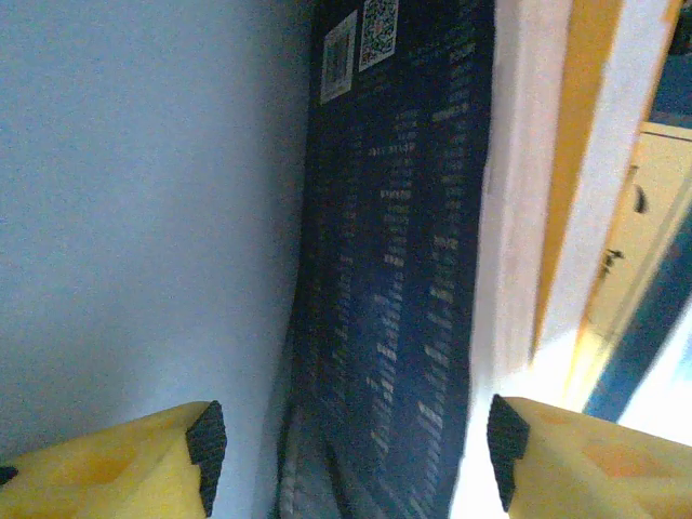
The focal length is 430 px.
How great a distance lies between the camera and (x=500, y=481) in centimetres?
8.6

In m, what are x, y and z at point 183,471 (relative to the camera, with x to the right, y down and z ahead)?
(-0.028, 0.036, 0.073)

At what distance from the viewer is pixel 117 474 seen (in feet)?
0.221

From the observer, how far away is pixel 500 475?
8.6 centimetres

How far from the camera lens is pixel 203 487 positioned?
8.3 cm

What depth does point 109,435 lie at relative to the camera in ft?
0.241

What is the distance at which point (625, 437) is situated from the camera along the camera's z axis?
6.9 centimetres

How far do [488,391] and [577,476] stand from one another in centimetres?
4.0

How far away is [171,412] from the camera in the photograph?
0.083 metres

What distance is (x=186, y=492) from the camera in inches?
2.94

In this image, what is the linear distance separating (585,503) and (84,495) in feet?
0.220

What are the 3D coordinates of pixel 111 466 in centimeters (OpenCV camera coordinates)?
(-3.9, 3.4, 7.0)

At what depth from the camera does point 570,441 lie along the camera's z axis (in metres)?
0.068

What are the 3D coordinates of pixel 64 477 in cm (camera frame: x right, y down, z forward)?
(-4.2, 3.2, 6.4)
